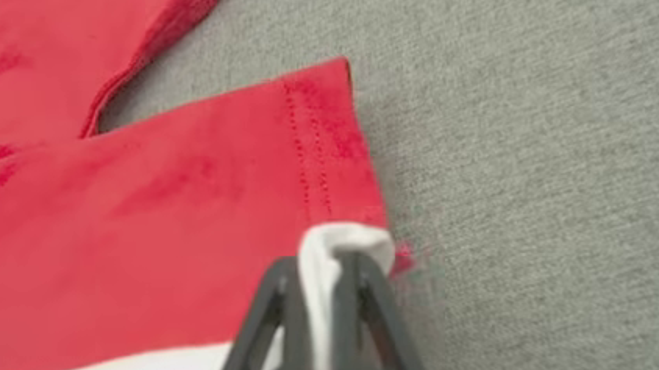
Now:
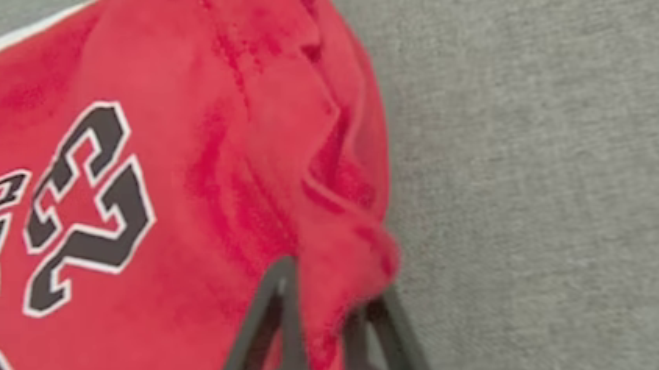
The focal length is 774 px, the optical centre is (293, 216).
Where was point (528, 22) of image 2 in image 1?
out of view
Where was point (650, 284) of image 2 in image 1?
out of view
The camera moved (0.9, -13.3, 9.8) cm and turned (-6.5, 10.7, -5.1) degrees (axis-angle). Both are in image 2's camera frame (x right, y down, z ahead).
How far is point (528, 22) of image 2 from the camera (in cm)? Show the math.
Same point in image 1: out of view, so can't triangulate
Depth by eye ≈ 16.7 cm
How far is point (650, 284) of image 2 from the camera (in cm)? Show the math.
Same point in image 1: out of view, so can't triangulate
Depth by eye ≈ 12.8 cm
